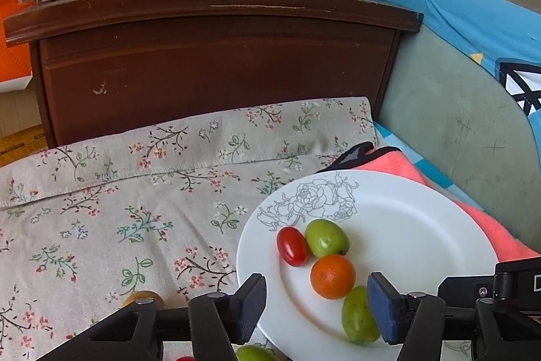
Could you tell me the width of the cherry tomato (cm)? A rough figure will do. Don't use digits.
Answer: two centimetres
Give the true size of the cherry tomato along its longest axis. (in cm) A rough figure will do. Don't use digits.
Answer: three centimetres
Which of these is closer to the viewer: the green fruit or the white plate?
Answer: the green fruit
the wooden cabinet or the cherry tomato nearer to camera
Answer: the cherry tomato
